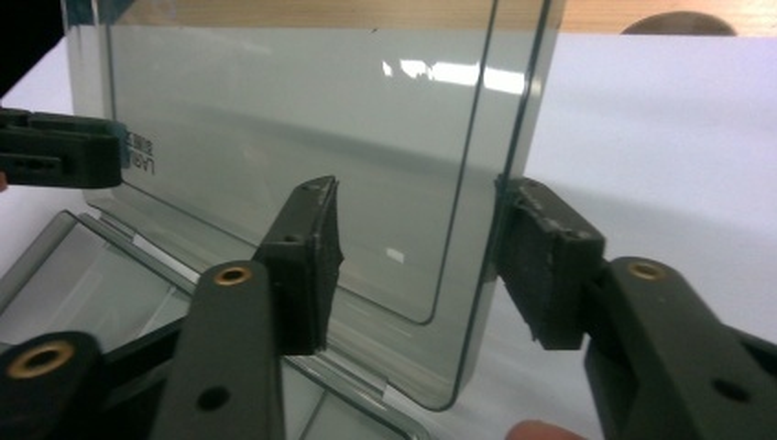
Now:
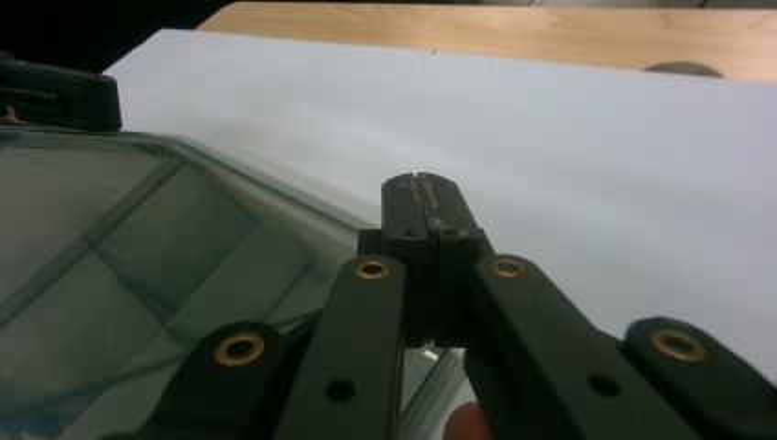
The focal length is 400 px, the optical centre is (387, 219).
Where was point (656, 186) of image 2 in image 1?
[656, 198]
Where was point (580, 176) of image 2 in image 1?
[558, 190]
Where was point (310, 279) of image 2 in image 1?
hidden
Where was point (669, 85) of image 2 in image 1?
[664, 51]
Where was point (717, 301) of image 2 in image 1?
hidden
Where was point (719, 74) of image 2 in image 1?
[725, 25]
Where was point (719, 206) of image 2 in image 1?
[740, 224]
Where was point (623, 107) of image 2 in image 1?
[608, 87]
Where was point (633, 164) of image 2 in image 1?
[624, 168]
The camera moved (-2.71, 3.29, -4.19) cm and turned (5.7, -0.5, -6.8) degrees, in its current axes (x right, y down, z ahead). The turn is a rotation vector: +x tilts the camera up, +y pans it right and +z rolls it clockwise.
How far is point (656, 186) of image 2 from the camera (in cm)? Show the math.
Match in image 1: (656, 198)
Lens distortion: small
Without the rotation = (656, 198) rotated by (-5.7, 0.5, 6.8) degrees = (660, 270)
Parallax in y = 270 − 186 = 84 px
Pixels from centre = 270 − 219 = 51 px
Depth = (focal length × move down − pixels from centre × move ahead) / parallax = (400 × 3.29 − 51 × (-4.19)) / 84 = (1316 − (-213.69)) / 84 = 1529.69 / 84 = 18.2 cm
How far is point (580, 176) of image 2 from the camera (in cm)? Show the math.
Match in image 1: (558, 190)
Lens distortion: small
Without the rotation = (558, 190) rotated by (-5.7, 0.5, 6.8) degrees = (562, 250)
Parallax in y = 250 − 176 = 74 px
Pixels from centre = 250 − 219 = 31 px
Depth = (focal length × move down − pixels from centre × move ahead) / parallax = (400 × 3.29 − 31 × (-4.19)) / 74 = (1316 − (-129.89)) / 74 = 1445.89 / 74 = 19.5 cm
